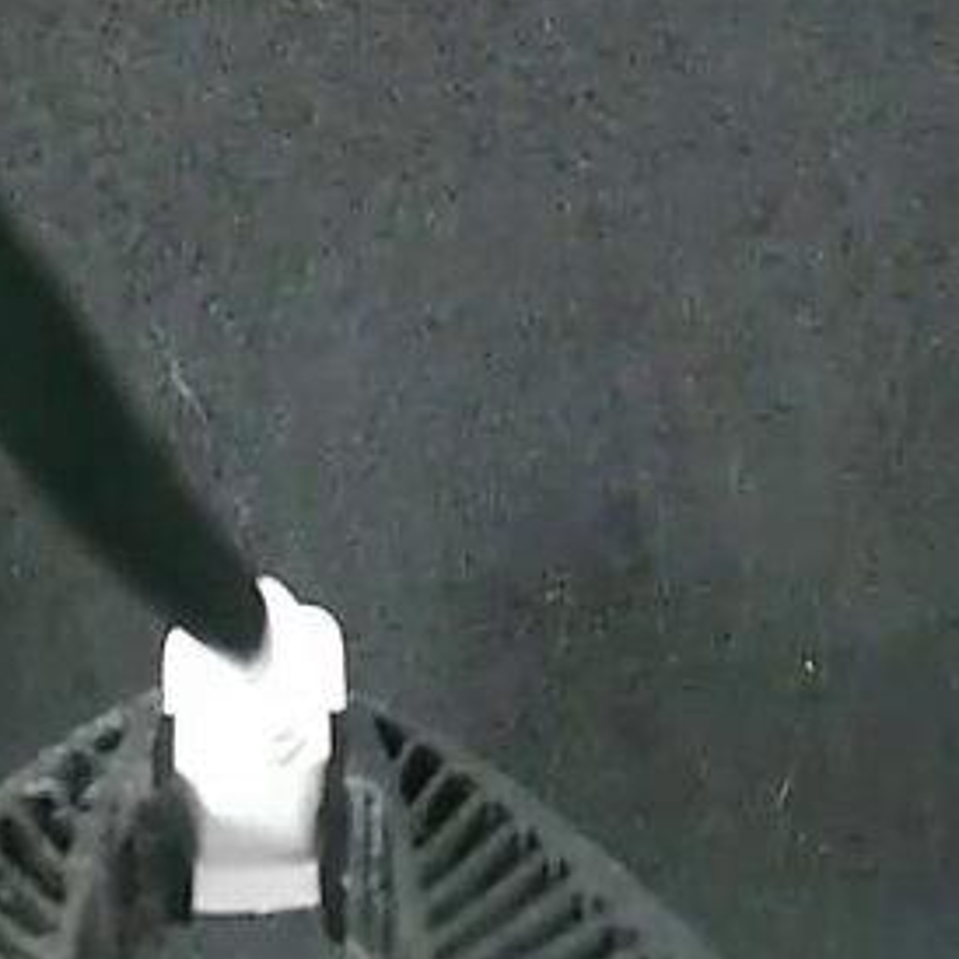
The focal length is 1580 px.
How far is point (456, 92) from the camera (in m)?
0.203
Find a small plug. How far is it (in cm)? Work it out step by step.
Pixel: (250, 691)
Edge pixels: (173, 747), (330, 747)
Span in pixels = 330 - 173 = 157 px
True span: about 1.2 cm
Distance = focal length * true span / span in pixels = 1580 * 1.2 / 157 = 12.1 cm
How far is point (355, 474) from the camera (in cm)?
19.0
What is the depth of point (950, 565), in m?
0.190
